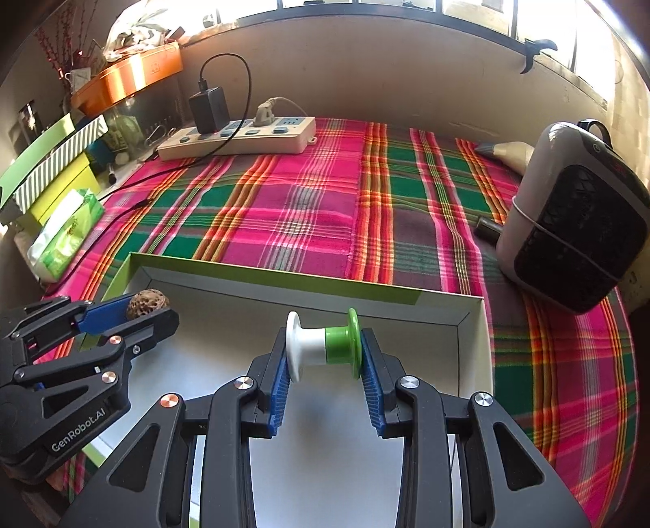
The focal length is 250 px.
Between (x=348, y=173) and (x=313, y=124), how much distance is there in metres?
0.115

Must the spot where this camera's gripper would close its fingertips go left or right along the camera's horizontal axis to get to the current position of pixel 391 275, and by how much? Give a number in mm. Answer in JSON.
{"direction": "right", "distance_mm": 47}

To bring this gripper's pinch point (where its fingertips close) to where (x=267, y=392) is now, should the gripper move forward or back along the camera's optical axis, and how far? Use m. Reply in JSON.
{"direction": "back", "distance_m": 0.054}

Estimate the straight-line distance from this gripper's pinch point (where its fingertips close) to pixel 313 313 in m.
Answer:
0.028

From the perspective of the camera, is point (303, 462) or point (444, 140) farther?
point (444, 140)

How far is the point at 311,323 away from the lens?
0.494 ft

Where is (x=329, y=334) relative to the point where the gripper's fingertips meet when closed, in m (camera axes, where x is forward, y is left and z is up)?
(-0.023, -0.002, 0.009)

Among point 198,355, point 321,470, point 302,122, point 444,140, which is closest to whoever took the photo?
point 321,470

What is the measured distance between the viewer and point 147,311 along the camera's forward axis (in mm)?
124

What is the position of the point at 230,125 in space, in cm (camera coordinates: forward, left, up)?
(31.2, 13.9, 22.2)

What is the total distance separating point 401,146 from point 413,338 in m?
0.261

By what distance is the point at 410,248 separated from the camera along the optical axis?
0.185m

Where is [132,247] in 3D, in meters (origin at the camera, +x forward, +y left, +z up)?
(0.204, 0.198, 0.026)

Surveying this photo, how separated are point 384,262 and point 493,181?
0.705 ft

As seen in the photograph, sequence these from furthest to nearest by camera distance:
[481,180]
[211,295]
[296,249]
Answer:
[481,180] > [296,249] > [211,295]

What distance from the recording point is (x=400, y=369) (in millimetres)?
86

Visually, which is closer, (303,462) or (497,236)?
(303,462)

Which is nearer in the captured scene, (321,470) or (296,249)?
(321,470)

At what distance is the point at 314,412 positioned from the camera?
11.9 cm

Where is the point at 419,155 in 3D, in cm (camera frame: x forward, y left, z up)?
(27.8, -12.4, 15.0)

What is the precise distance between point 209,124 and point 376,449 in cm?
40.5

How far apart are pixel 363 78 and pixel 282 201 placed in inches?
12.45

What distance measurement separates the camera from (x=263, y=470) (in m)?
0.100

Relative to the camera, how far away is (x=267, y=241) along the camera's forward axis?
194mm

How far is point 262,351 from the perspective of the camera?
14.1cm

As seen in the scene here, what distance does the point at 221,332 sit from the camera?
0.148 m
